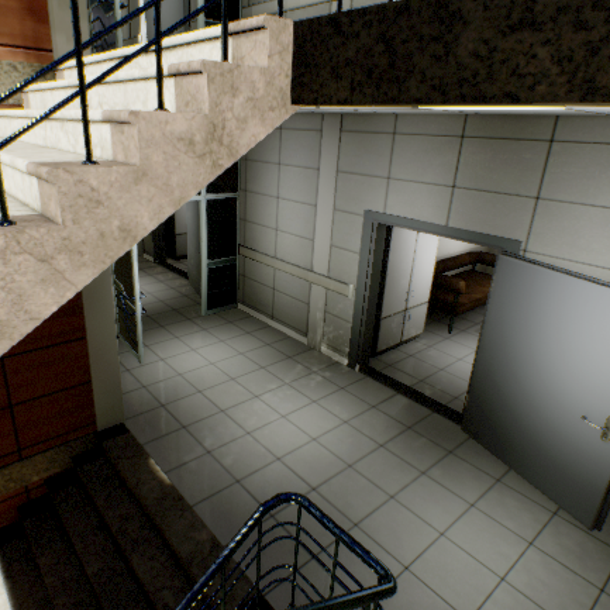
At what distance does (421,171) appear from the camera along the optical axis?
195 inches

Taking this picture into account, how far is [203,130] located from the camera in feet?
5.22

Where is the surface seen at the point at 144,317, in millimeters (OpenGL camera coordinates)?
(-2732, -210, -7420)

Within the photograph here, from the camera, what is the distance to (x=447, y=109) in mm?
3554

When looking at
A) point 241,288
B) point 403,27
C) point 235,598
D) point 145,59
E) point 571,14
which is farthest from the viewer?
point 241,288

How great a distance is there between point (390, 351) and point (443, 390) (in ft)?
3.70

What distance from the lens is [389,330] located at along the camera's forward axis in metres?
6.68

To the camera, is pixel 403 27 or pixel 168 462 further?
pixel 168 462

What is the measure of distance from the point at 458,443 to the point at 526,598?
1.71 metres

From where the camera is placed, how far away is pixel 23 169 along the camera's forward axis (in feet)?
4.82

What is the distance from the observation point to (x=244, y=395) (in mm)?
5535

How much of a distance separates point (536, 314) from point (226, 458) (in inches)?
126

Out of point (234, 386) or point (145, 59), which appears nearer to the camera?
point (145, 59)

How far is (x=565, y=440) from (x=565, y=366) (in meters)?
0.65

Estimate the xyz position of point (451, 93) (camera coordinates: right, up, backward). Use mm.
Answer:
(426, 624, -1351)

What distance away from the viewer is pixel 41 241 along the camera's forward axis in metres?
1.33

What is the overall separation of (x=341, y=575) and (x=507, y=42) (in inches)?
139

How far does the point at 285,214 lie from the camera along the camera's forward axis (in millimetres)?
6685

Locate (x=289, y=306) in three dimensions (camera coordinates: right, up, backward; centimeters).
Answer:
(-27, -2, -707)

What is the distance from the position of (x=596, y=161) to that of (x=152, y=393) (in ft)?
16.5

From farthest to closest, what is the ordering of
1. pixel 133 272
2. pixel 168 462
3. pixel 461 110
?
pixel 133 272 > pixel 168 462 > pixel 461 110

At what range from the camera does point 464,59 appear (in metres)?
1.30

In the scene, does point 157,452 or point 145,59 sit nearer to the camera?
point 145,59
